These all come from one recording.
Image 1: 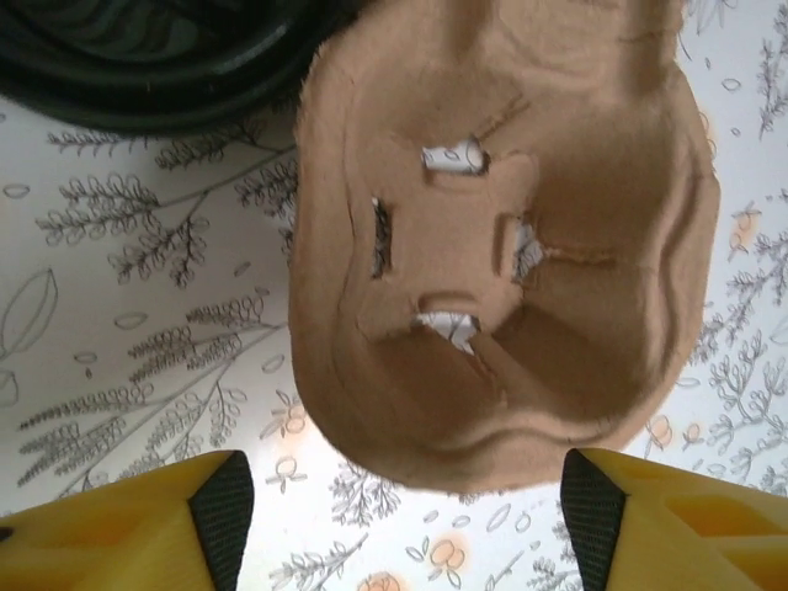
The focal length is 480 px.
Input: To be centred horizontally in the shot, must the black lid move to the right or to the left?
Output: right
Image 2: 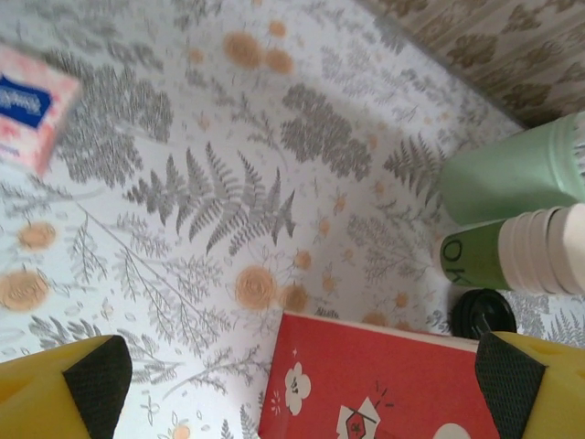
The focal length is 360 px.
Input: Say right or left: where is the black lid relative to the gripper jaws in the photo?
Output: right
